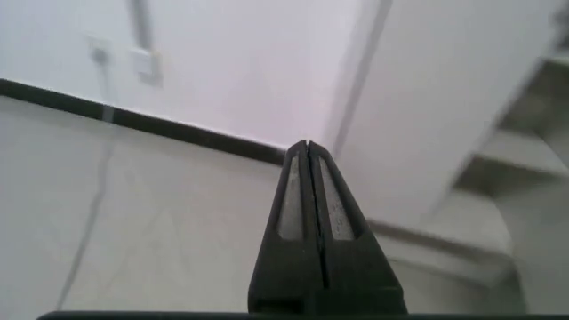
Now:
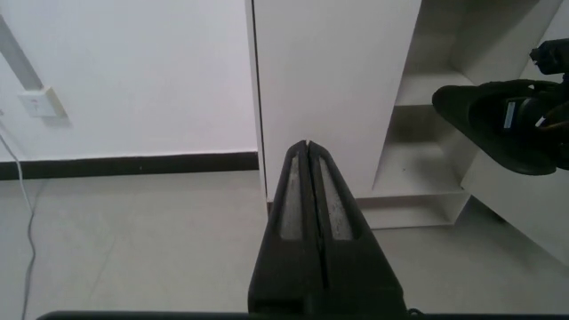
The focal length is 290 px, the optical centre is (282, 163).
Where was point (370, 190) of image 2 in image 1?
[421, 226]
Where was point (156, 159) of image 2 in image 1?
[223, 137]
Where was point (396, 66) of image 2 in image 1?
[493, 119]
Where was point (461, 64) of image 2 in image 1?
[546, 131]
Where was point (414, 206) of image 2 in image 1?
[455, 254]
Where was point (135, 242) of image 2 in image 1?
[188, 206]
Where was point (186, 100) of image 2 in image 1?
[269, 93]
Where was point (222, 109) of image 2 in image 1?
[299, 110]
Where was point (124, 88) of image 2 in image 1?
[220, 67]
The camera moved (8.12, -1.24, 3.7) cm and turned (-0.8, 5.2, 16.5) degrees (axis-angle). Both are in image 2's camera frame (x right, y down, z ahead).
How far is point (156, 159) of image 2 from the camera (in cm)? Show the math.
Match in image 1: (223, 137)
Lens distortion: small
Without the rotation = (223, 137) rotated by (0.8, -5.2, -16.5) degrees = (190, 154)
Shift in x = 190 - 156 = 34 px
Pixels from centre = 190 - 282 = -92 px
Depth = (focal length * move right - pixels from centre * move ahead) / shift = (290 * 8.12 - (-92) * 3.7) / 34 = (2354.8 - (-340.4)) / 34 = 2695.2 / 34 = 79.3 cm
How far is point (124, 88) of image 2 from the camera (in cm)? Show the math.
Match in image 1: (220, 67)
Lens distortion: small
Without the rotation = (220, 67) rotated by (0.8, -5.2, -16.5) degrees = (165, 86)
Shift in x = 165 - 124 = 41 px
Pixels from centre = 165 - 282 = -117 px
Depth = (focal length * move right - pixels from centre * move ahead) / shift = (290 * 8.12 - (-117) * 3.7) / 41 = (2354.8 - (-432.9)) / 41 = 2787.7 / 41 = 68.0 cm
